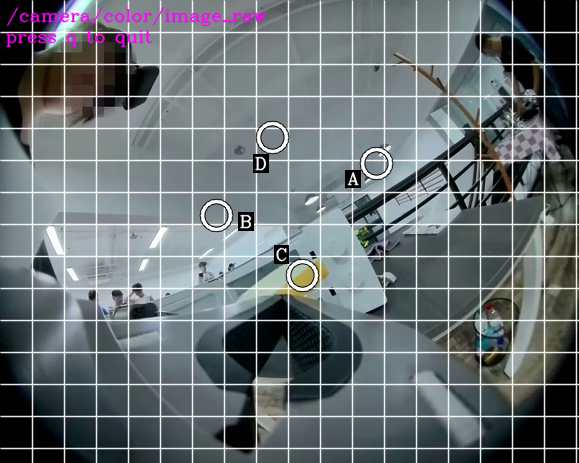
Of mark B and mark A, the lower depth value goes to mark B.
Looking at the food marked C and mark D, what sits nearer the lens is the food marked C.
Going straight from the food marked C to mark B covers 8.8 feet.
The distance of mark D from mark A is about 15.0 feet.
